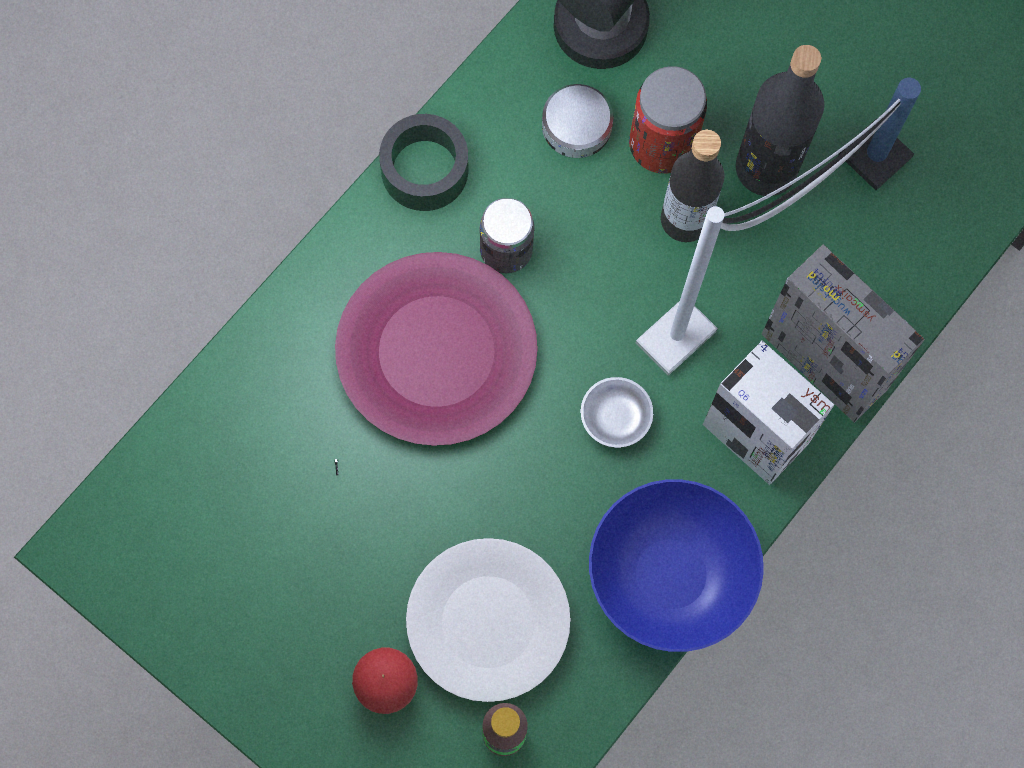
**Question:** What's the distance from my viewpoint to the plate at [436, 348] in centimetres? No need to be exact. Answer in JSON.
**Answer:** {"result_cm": 227}

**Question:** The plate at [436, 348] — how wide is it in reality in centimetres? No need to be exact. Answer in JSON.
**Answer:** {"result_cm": 23}

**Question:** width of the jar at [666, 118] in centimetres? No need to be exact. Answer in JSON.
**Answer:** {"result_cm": 8}

